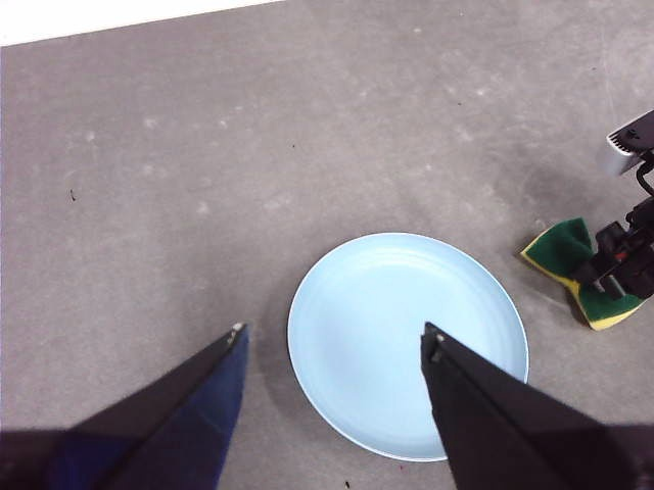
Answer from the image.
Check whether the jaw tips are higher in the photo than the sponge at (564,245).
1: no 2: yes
1
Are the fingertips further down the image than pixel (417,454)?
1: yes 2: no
2
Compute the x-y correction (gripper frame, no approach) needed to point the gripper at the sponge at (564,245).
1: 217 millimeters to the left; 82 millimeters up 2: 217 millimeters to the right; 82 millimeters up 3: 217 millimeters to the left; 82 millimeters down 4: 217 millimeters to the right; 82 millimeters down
4
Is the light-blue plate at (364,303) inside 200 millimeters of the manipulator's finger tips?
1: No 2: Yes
1
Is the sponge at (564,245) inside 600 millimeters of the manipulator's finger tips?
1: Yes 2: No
1
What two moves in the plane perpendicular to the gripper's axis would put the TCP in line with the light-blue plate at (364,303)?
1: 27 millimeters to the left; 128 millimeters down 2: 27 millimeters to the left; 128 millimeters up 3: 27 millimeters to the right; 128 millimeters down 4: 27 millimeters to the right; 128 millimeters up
3
